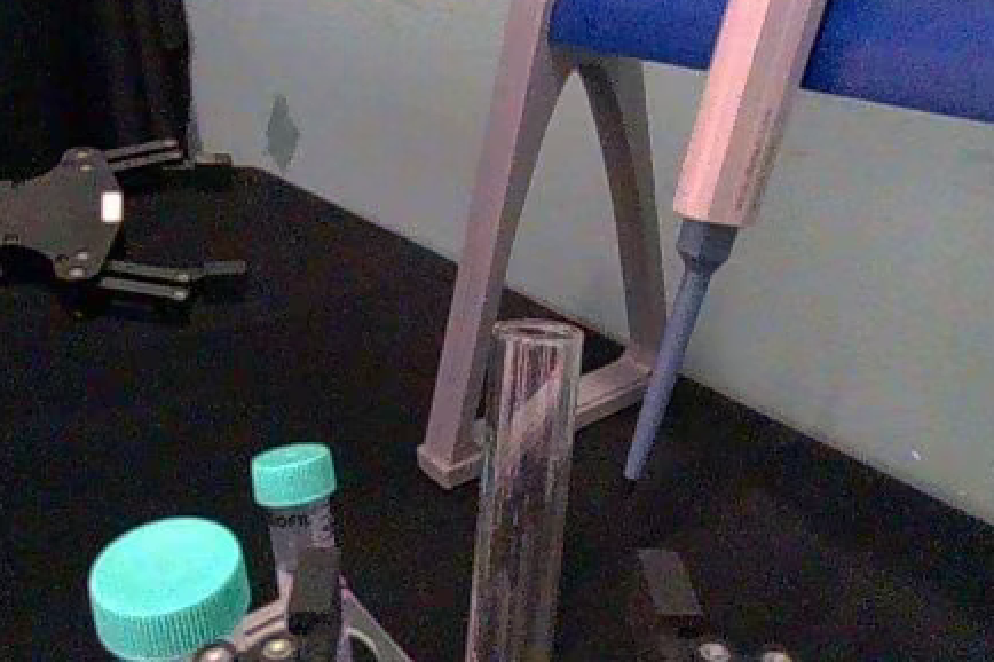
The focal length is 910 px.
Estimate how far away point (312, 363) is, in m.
0.543
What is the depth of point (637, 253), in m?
0.468
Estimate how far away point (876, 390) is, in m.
0.433
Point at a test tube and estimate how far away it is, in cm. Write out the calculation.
Pixel: (537, 353)
Edges: (477, 539), (561, 547)
Span in pixels = √((561 − 477)² + (547 − 539)²) = 84 px
Real span ≈ 1.7 cm
Distance from the camera = focal length × real span / span in pixels = 910 × 1.7 / 84 = 18.4 cm
